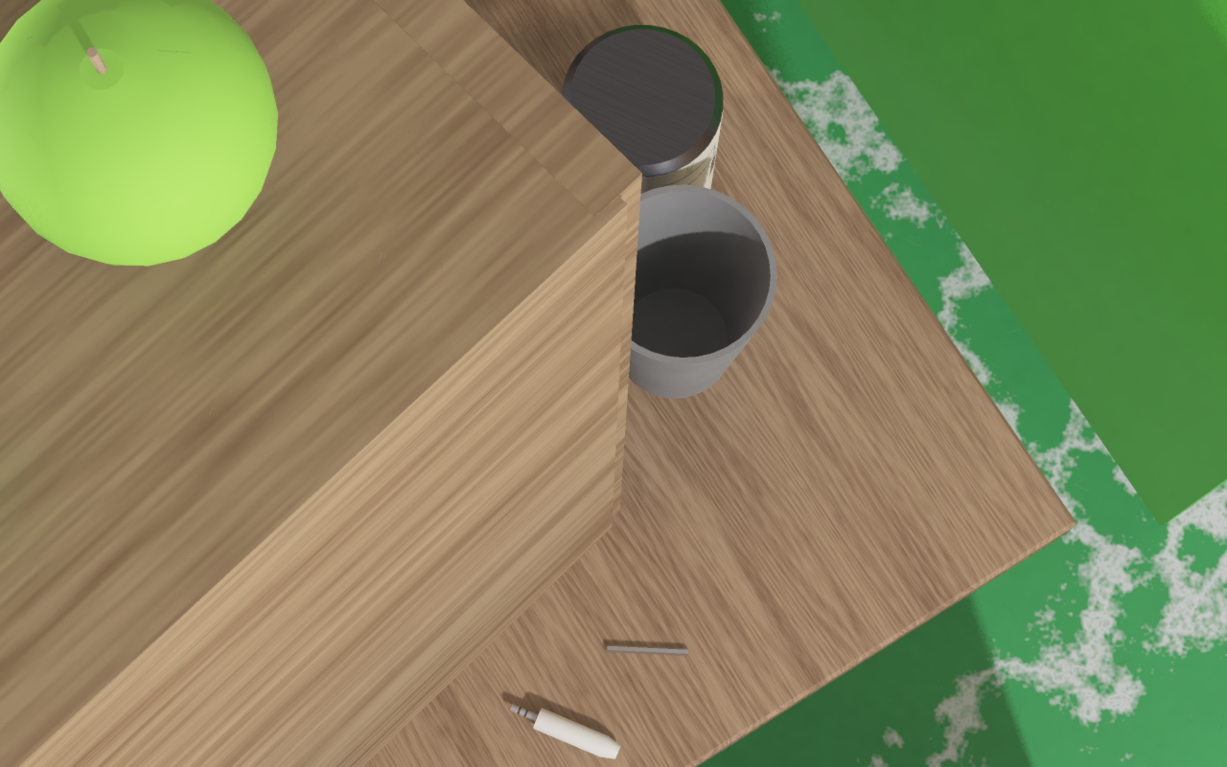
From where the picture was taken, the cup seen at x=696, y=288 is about 1.060 m away.
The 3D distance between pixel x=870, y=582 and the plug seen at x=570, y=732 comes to 0.161 m.
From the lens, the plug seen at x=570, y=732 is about 1.004 m away.
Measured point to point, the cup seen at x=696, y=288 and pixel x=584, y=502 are 0.182 m apart.
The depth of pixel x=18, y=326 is 0.570 m.
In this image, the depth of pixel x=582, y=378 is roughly 0.712 m.
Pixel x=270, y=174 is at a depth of 0.582 m.
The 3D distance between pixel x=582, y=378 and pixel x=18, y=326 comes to 0.205 m.
